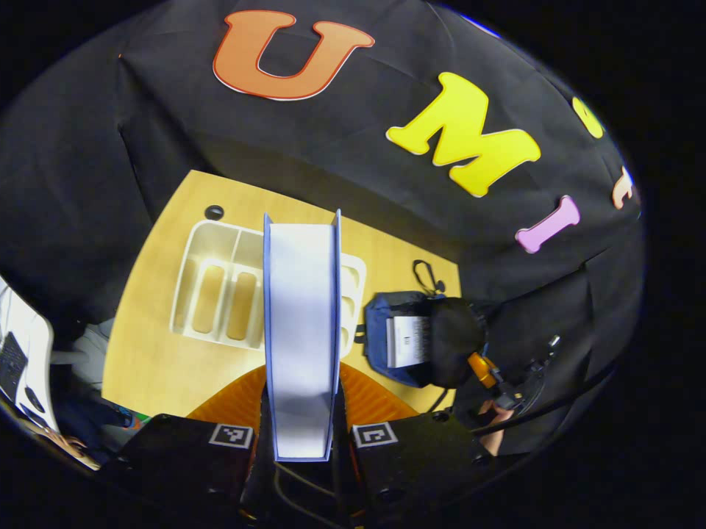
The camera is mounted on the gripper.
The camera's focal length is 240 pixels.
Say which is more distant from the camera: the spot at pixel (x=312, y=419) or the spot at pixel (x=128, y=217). spot at pixel (x=128, y=217)
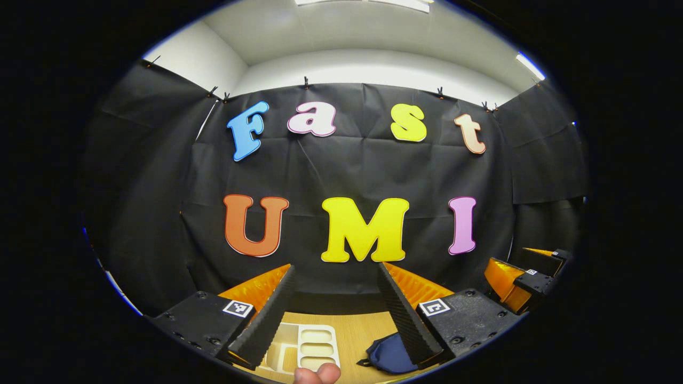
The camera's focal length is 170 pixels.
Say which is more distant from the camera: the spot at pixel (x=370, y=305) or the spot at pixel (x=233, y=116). spot at pixel (x=233, y=116)
